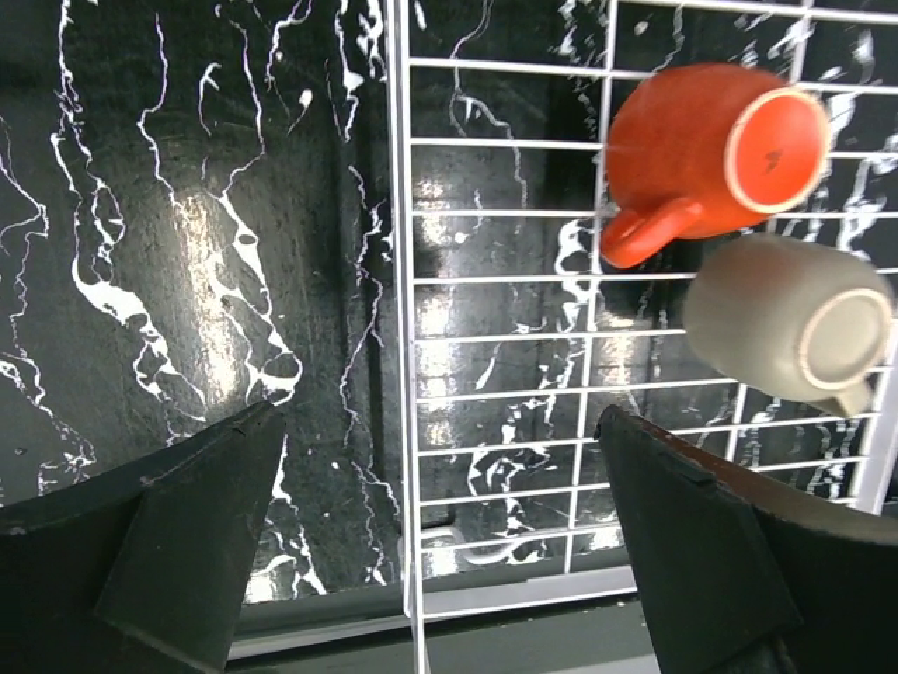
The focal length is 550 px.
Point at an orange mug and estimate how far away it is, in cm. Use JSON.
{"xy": [719, 146], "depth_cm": 16.9}
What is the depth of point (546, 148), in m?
0.257
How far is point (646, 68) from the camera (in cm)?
25.4
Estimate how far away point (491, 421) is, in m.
0.295
